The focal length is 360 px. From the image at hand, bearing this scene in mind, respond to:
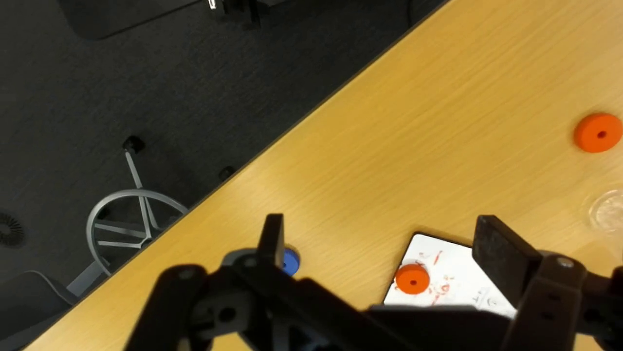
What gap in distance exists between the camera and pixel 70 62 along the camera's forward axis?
1358mm

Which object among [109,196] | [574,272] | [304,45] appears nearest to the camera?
[574,272]

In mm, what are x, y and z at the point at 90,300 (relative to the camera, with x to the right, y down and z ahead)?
(-305, 168, 492)

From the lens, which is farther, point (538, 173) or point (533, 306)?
point (538, 173)

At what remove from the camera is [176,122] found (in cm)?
141.2

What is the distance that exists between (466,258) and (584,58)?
0.731 feet

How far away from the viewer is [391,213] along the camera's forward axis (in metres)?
0.393

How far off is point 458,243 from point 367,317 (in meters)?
0.351

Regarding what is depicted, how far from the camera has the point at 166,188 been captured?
5.075 ft

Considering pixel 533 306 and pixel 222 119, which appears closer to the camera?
pixel 533 306

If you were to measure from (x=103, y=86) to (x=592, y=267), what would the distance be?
5.113 feet

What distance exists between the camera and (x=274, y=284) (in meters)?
0.100

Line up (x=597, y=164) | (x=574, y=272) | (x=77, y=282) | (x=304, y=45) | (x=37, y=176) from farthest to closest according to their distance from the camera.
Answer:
(x=77, y=282) → (x=37, y=176) → (x=304, y=45) → (x=597, y=164) → (x=574, y=272)

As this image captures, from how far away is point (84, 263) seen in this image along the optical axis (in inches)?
70.06

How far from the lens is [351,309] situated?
87 mm

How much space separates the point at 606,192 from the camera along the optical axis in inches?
14.04

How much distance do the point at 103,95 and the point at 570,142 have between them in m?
1.526

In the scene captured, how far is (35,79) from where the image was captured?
140.3 centimetres

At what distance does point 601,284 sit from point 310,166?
287 mm

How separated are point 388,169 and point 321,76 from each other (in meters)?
0.981

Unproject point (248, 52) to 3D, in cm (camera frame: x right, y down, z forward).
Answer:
(-22.7, -44.6, 127.1)

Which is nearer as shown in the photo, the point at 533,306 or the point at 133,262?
the point at 533,306

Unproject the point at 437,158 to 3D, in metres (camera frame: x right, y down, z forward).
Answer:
(0.126, -0.020, 0.361)
